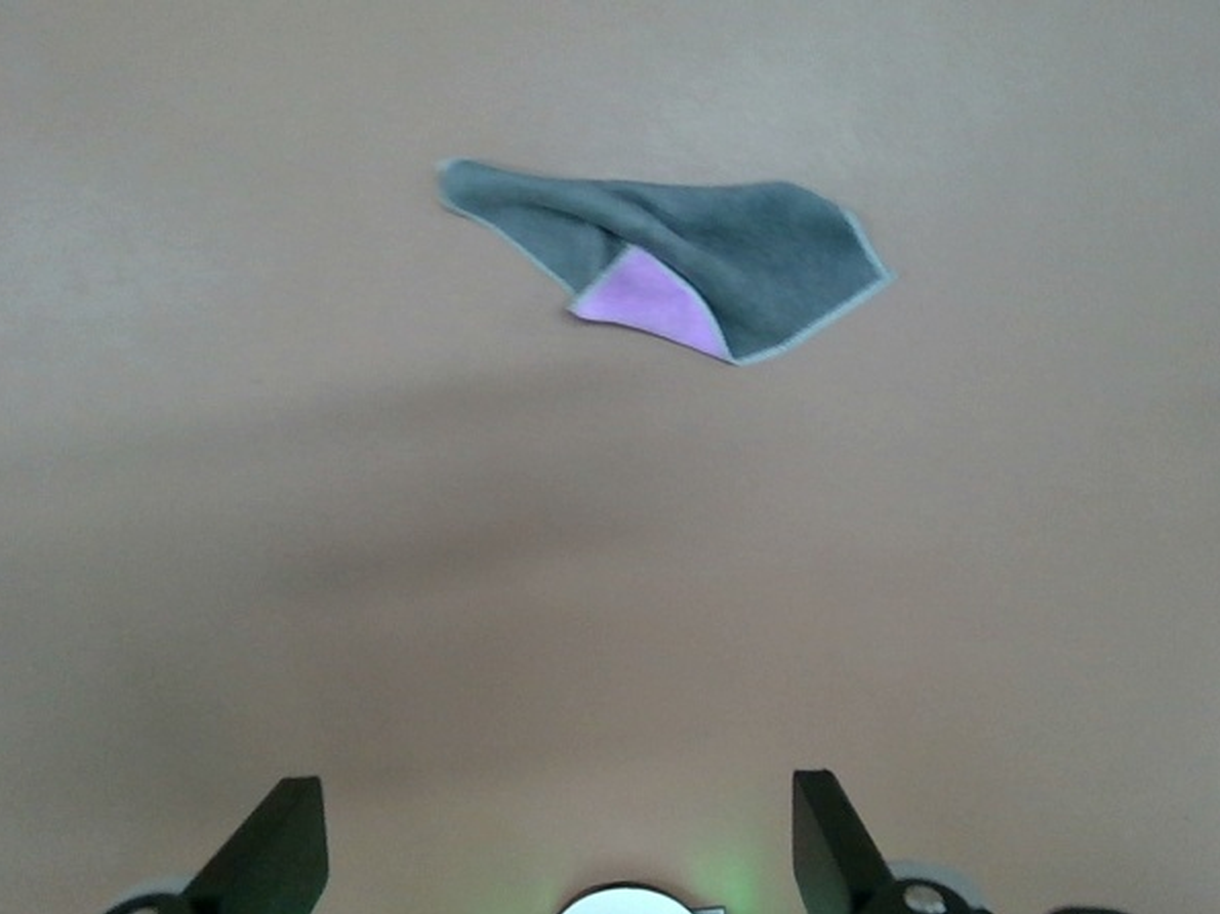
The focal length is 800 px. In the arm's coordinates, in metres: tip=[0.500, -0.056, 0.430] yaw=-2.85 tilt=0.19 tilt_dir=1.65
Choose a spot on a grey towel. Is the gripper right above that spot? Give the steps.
Grey towel: at (730, 271)
Going straight down, the gripper lands at: (618, 402)
Error right in the picture ≈ 0.079 m
Error up in the picture ≈ 0.091 m
Picture right, in the arm's axes = (cos(yaw), sin(yaw)) = (cos(-2.85), sin(-2.85)) = (-0.958, -0.287)
Picture up, in the arm's axes = (-sin(yaw), cos(yaw)) = (0.287, -0.958)
Move = error right × picture right + error up × picture up = 0.079 × (-0.958, -0.287) + 0.091 × (0.287, -0.958) = (-0.050, -0.110) m
New position = tip + move = (0.500, -0.056) + (-0.050, -0.110) = (0.450, -0.166) m
Distance to move = √((-0.050)² + (-0.110)²) = 0.121 m
Lined up (within 0.02 m)? 0.121 ≥ 0.02, so no
